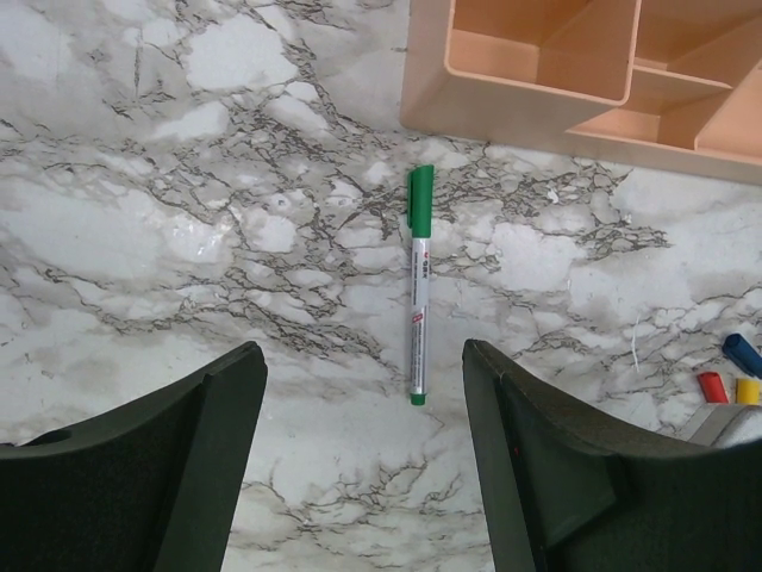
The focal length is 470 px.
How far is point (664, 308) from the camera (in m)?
0.313
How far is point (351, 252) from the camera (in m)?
0.273
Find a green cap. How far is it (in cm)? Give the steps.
Position in the image: (422, 178)
Edge pixels: (418, 237), (422, 166)
Span in pixels = sqrt((422 - 418)**2 + (237 - 166)**2) = 71 px
True span ~ 4.0 cm
Depth = focal length * true span / span in pixels = 470 * 4.0 / 71 = 26.5 cm
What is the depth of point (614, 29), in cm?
20.9
